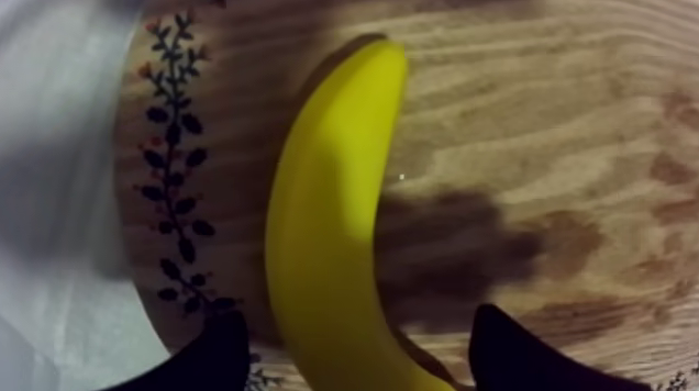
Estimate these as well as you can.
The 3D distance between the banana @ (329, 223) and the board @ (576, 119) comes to 9.6 cm.
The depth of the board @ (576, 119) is 13.7 cm.
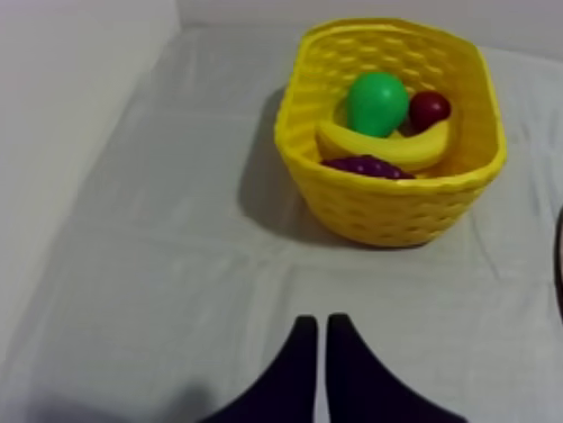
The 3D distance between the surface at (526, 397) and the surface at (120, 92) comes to 57.5 cm.
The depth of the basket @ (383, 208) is 33.1 cm.
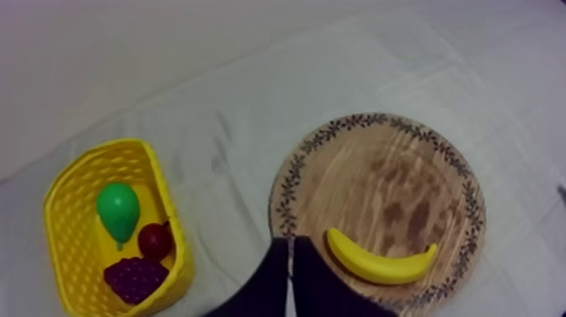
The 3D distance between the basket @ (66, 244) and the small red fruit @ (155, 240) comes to 13.4 cm.
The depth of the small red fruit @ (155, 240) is 39.9 cm.
